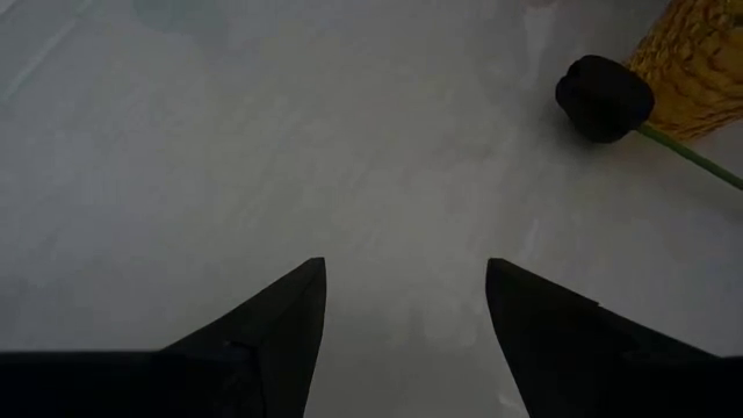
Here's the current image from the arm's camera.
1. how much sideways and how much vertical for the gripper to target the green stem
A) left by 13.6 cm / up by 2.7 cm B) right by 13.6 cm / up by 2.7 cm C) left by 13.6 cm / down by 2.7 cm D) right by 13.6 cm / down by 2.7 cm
B
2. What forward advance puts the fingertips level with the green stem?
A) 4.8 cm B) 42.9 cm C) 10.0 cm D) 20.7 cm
C
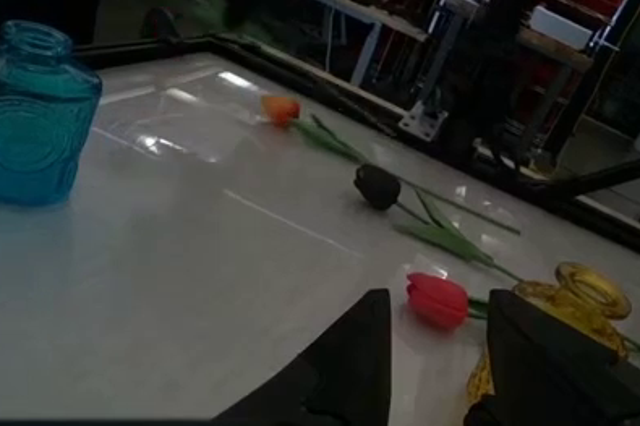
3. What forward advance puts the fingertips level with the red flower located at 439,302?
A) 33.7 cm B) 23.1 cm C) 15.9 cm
B
